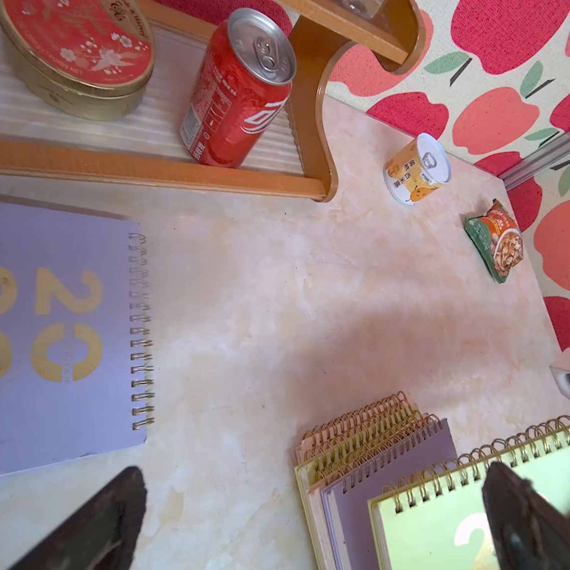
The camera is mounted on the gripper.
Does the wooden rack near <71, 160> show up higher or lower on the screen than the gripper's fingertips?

Higher

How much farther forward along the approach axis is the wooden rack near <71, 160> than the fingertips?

0.182 metres

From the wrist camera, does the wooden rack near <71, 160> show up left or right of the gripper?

Left

